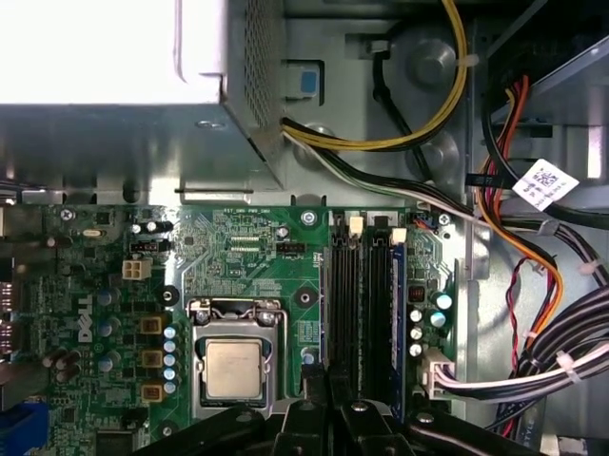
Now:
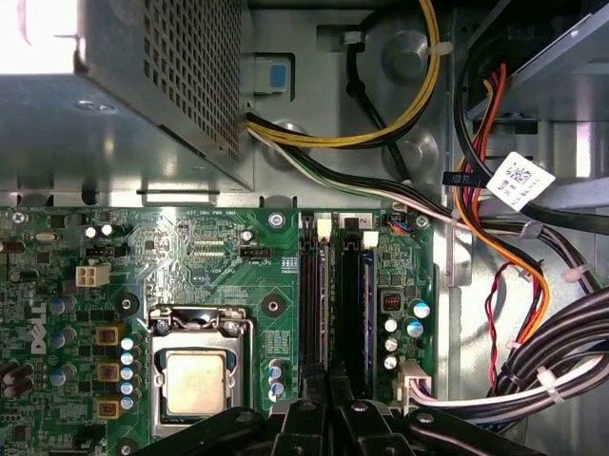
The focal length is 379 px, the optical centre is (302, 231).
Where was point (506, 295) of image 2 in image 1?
[521, 288]
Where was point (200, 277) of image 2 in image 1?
[236, 271]
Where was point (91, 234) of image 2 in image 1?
[136, 230]
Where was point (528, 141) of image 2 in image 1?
[544, 144]
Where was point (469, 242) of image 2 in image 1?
[487, 239]
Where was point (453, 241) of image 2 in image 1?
[472, 238]
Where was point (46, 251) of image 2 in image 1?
[92, 246]
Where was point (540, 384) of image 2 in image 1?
[559, 366]
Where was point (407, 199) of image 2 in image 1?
[432, 198]
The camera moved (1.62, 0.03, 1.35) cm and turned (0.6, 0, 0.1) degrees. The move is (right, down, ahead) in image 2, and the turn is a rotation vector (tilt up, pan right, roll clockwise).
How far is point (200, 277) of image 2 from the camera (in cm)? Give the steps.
Same point in image 1: (236, 271)
Lens distortion: small
With the camera's turn undone = (236, 271) rotated by (-0.6, 0, -0.1) degrees = (236, 275)
Shift in x = 236 - 200 = 36 px
Pixels from centre = 236 - 302 = -66 px
Depth = (focal length * move right - pixels from centre * move ahead) / shift = (379 * 1.62 - (-66) * 1.35) / 36 = (613.98 - (-89.1)) / 36 = 703.08 / 36 = 19.5 cm
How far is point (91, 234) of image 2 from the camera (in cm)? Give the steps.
Same point in image 1: (136, 230)
Lens distortion: small
With the camera's turn undone = (136, 230) rotated by (-0.6, 0, -0.1) degrees = (136, 234)
Shift in x = 136 - 91 = 45 px
Pixels from centre = 136 - 302 = -166 px
Depth = (focal length * move right - pixels from centre * move ahead) / shift = (379 * 1.62 - (-166) * 1.35) / 45 = (613.98 - (-224.1)) / 45 = 838.08 / 45 = 18.6 cm
